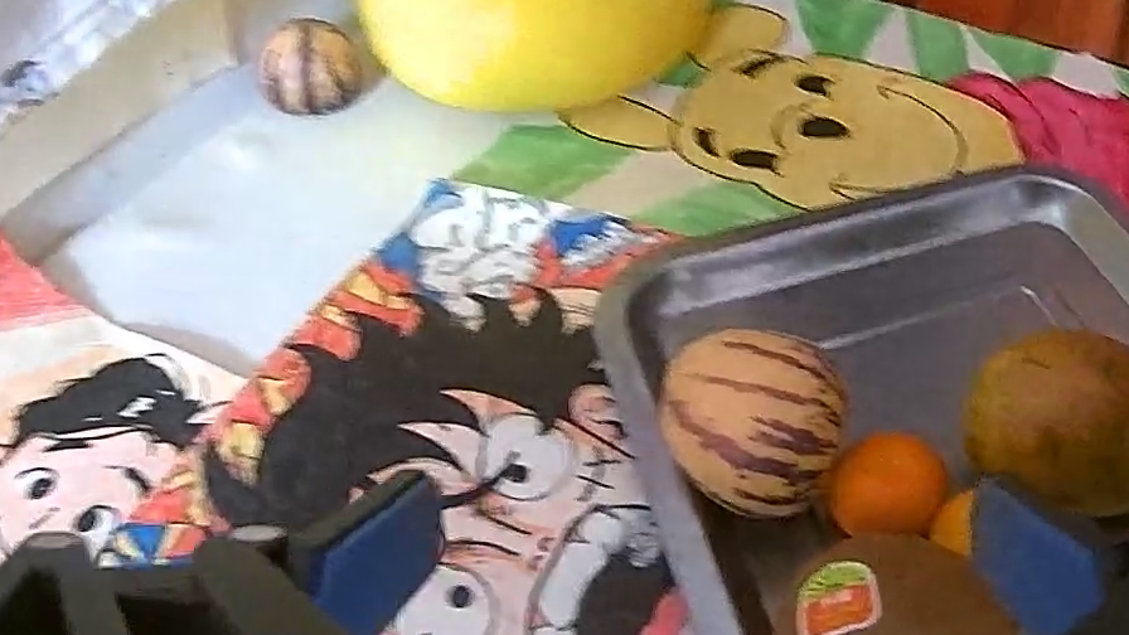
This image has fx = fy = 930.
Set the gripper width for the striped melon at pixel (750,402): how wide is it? 4.8 cm.
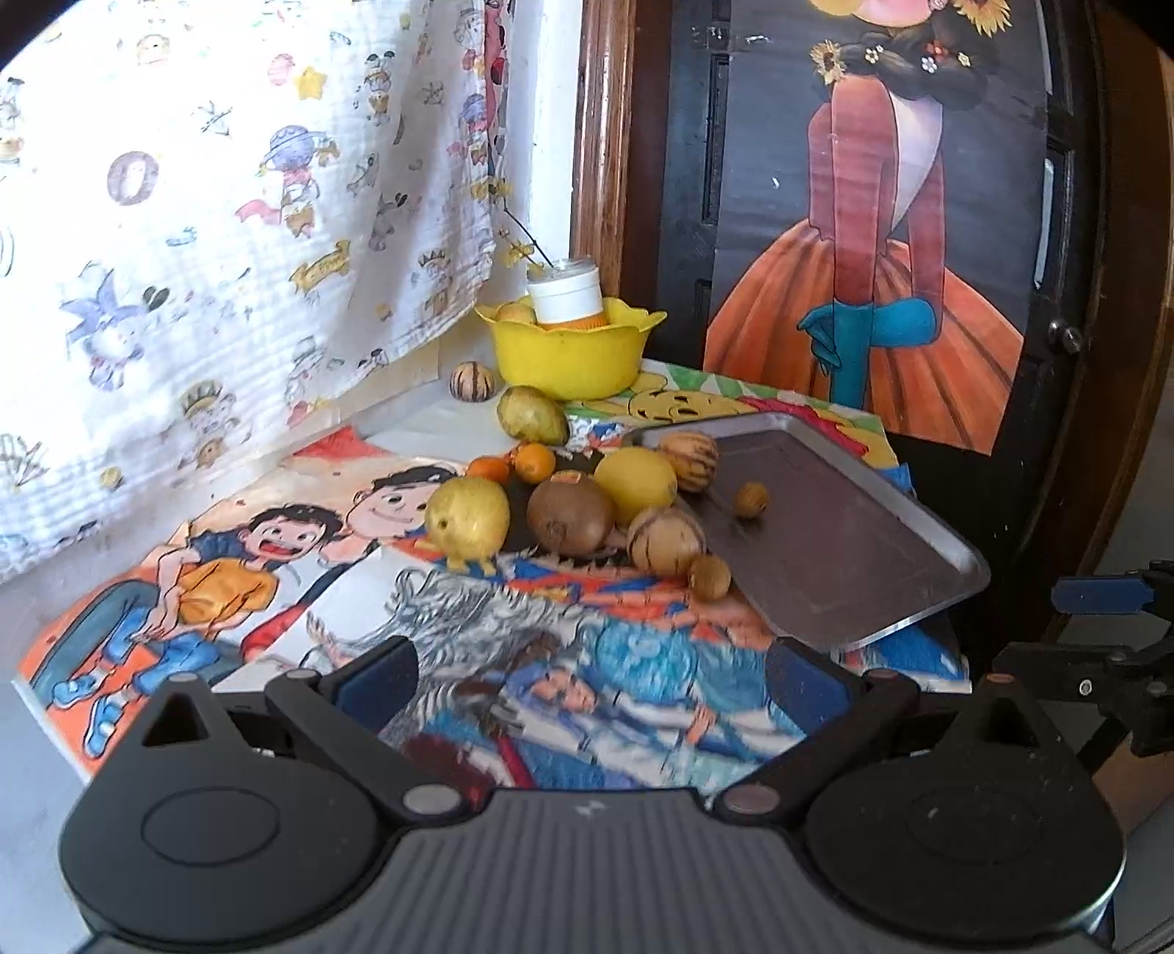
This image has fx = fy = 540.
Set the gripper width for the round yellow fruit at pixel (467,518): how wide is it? 5.2 cm.
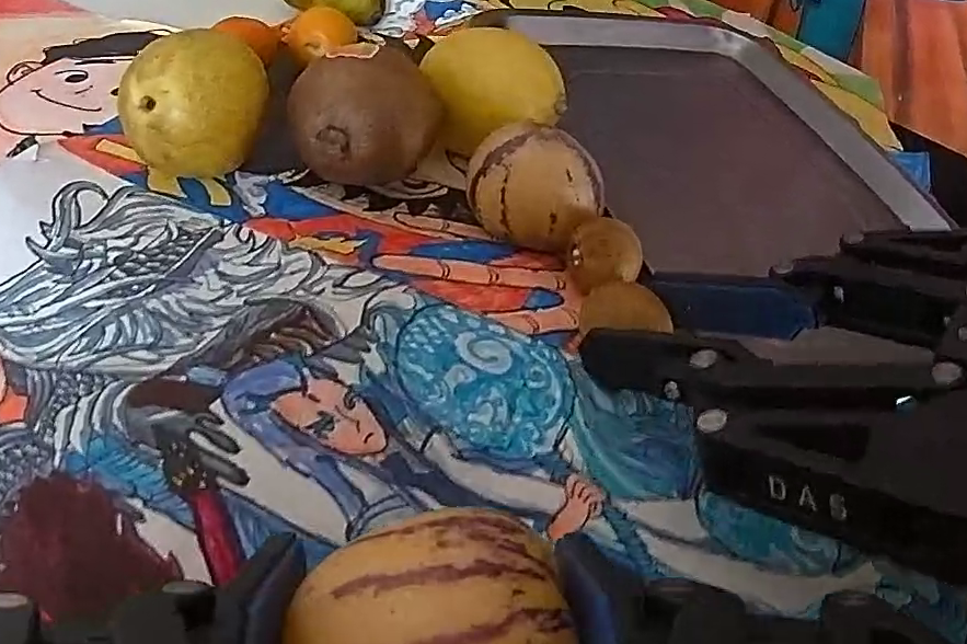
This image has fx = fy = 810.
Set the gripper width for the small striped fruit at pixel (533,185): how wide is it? 4.5 cm.
